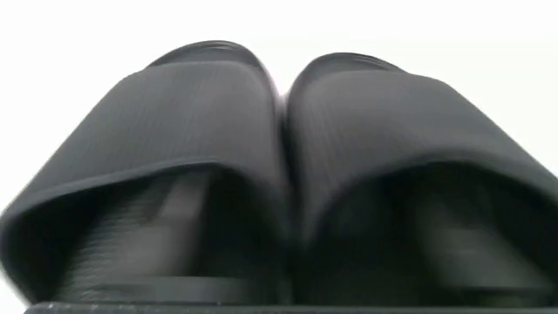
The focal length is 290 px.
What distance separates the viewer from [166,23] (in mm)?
219

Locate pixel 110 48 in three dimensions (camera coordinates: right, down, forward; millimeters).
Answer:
(-119, -77, 205)

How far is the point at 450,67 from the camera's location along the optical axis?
19.7 centimetres

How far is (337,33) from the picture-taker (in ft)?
0.70

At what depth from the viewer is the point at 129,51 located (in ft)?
0.68

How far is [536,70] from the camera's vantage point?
194mm

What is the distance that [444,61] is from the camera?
0.20 meters

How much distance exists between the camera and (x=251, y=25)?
0.708ft

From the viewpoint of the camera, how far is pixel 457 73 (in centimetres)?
19.5

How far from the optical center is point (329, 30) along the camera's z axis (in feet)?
0.70

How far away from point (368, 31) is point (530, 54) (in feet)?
0.37

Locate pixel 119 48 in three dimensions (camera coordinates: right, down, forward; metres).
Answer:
(-0.113, -0.078, 0.207)

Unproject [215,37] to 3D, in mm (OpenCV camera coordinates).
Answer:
(-45, -89, 213)
